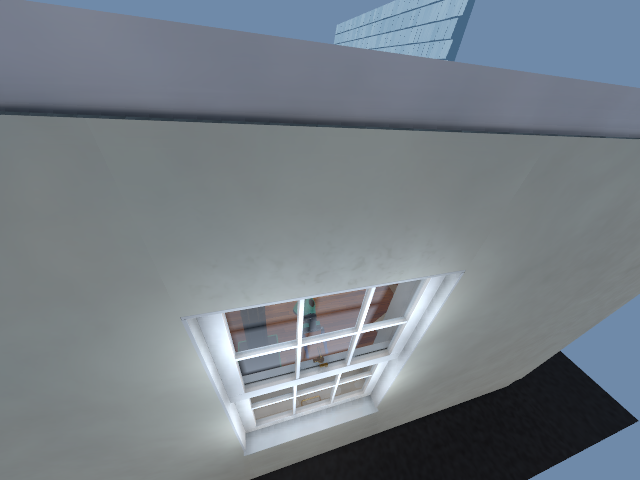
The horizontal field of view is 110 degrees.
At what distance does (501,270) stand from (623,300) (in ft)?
5.398

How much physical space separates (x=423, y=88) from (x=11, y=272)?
723 millimetres

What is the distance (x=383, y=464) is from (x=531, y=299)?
179.1 cm

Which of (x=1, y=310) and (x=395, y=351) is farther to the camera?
(x=395, y=351)

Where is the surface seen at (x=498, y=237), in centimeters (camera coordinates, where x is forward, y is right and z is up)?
(66.5, 52.7, 0.7)

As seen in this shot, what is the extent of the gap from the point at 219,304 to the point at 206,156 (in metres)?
0.335

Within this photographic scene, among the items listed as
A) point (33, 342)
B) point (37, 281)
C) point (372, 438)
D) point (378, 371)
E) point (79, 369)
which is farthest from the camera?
point (372, 438)

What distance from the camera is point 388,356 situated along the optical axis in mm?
1092

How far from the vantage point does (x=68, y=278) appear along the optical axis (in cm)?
38.3

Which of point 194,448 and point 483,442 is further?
point 483,442

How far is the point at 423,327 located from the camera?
934mm

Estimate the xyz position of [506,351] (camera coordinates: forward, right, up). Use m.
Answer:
(1.499, 1.242, -0.742)

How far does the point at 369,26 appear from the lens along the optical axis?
7.472 metres

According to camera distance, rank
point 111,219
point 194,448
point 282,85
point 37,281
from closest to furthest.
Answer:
1. point 282,85
2. point 111,219
3. point 37,281
4. point 194,448

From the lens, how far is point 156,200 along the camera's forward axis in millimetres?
347

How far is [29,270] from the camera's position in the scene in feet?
1.174

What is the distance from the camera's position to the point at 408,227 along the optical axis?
0.535 m

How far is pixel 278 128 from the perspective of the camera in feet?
1.095

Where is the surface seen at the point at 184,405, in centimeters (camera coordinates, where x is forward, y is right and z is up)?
(75.2, -45.3, -55.3)

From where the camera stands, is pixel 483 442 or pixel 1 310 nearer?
pixel 1 310

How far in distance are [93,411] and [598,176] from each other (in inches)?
60.95

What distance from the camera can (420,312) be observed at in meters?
0.905

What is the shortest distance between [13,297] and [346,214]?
23.34 inches
